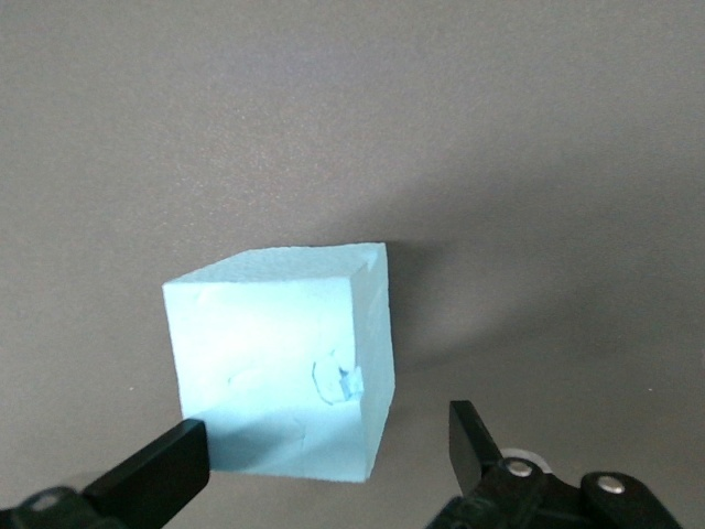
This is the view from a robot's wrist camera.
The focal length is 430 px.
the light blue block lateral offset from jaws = 1.1 cm left
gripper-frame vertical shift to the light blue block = 4.9 cm up
